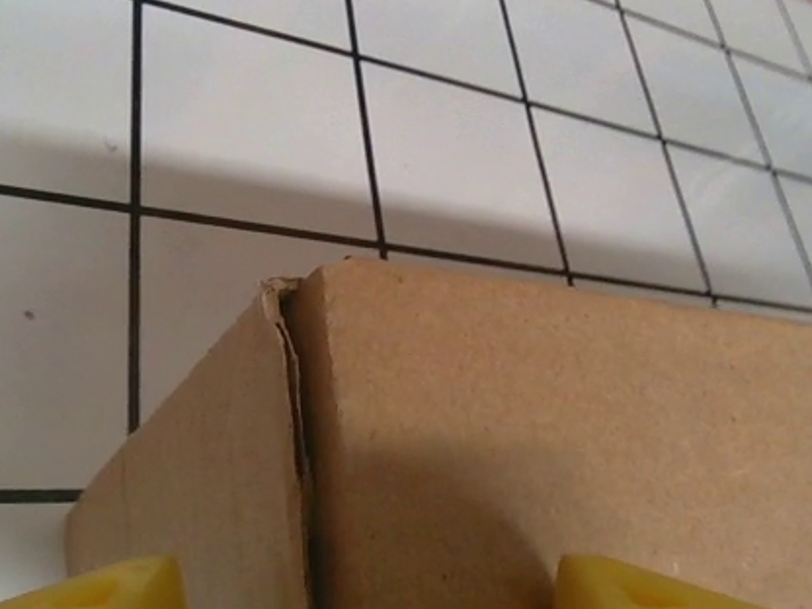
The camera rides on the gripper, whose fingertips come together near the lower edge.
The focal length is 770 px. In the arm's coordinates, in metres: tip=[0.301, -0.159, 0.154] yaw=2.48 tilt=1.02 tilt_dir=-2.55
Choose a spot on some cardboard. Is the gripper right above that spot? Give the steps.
Cardboard: pixel (377, 467)
Going straight down, the gripper lands at: (365, 595)
Offset right in the image ≈ -0.003 m
Offset up in the image ≈ 0.013 m
Image right, in the arm's axes = (cos(yaw), sin(yaw)) = (cos(2.48), sin(2.48)) = (-0.789, 0.614)
Image up, in the arm's axes = (-sin(yaw), cos(yaw)) = (-0.614, -0.789)
Move = offset right × image right + offset up × image up = -0.003 × (-0.789, 0.614) + 0.013 × (-0.614, -0.789) = (-0.006, -0.012) m
Target = tip + move = (0.301, -0.159) + (-0.006, -0.012) = (0.295, -0.171) m
Distance to move = √((-0.006)² + (-0.012)²) = 0.013 m
Lined up (within 0.02 m)? 0.013 < 0.02, so yes
